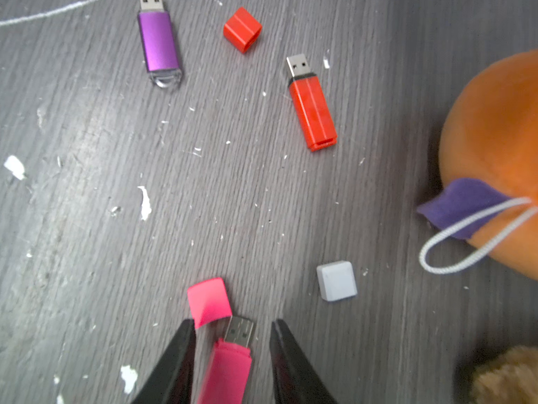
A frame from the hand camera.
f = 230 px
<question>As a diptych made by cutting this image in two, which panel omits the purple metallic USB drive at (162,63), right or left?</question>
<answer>right</answer>
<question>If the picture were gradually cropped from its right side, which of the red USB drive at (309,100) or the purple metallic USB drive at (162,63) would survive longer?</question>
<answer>the purple metallic USB drive</answer>
